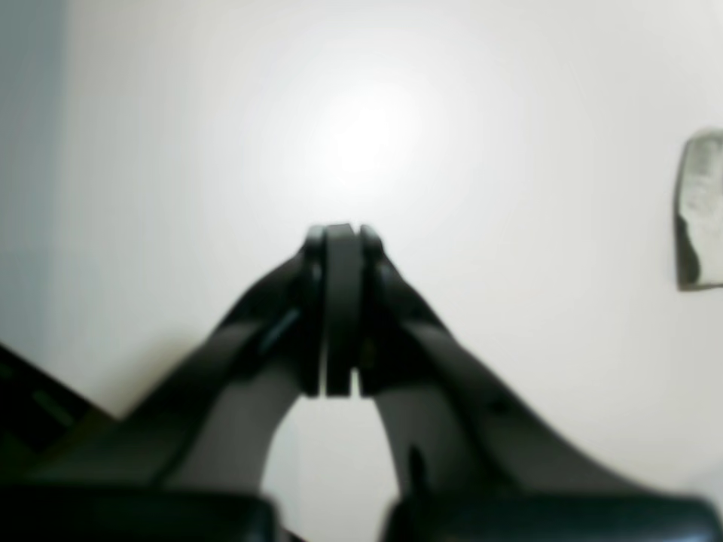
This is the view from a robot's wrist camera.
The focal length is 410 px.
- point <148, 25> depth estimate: 17.1 cm.
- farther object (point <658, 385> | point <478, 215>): Point <658, 385>.
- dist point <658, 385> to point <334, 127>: 24.5 cm.
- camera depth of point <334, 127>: 19.8 cm.
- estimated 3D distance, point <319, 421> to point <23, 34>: 20.1 cm.
